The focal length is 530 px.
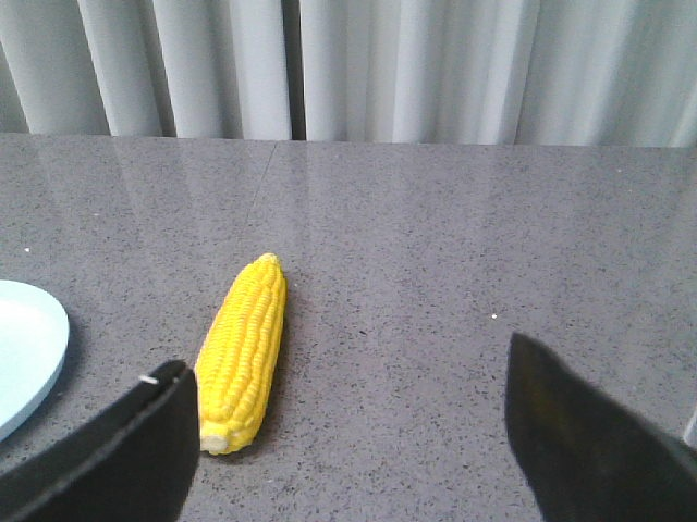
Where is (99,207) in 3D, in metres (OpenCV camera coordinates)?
(-0.257, -0.043, 0.566)

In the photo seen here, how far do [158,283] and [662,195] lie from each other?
528 mm

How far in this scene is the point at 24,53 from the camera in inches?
26.27

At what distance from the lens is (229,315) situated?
36.2 cm

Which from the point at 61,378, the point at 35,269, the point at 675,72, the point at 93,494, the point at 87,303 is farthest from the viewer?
the point at 675,72

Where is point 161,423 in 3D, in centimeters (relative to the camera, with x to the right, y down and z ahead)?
(-3.2, 3.1, 9.5)

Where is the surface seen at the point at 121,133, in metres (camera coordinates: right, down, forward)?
(-0.298, -0.154, 0.720)

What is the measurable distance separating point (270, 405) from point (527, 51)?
0.51m

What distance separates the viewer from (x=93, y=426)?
0.09 meters

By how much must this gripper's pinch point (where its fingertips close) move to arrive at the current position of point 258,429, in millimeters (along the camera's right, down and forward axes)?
(-54, 75, 203)

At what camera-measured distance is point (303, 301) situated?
442mm

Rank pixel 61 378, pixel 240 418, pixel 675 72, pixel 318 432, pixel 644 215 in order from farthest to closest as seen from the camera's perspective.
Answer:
pixel 675 72 → pixel 644 215 → pixel 61 378 → pixel 318 432 → pixel 240 418

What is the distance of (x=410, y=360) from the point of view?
388mm

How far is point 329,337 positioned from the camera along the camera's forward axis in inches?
16.08

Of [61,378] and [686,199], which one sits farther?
[686,199]

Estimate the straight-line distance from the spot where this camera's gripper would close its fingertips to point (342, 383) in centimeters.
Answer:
26.2

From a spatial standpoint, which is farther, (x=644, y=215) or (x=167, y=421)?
(x=644, y=215)

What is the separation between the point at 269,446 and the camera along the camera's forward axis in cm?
33.0

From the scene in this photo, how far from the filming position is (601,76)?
64.7 centimetres

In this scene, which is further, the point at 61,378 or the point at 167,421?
the point at 61,378

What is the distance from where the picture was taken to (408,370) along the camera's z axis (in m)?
0.38

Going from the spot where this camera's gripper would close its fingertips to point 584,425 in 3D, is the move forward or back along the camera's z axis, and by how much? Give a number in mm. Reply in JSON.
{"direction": "back", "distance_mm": 33}

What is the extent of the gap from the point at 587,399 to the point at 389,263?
39.6 cm

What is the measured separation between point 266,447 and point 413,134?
48.5 cm

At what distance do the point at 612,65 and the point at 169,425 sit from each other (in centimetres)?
68.8

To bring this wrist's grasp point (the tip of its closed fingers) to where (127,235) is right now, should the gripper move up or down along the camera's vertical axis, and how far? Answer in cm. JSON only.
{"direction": "up", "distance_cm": 4.5}

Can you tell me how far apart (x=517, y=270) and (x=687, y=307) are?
0.13 m
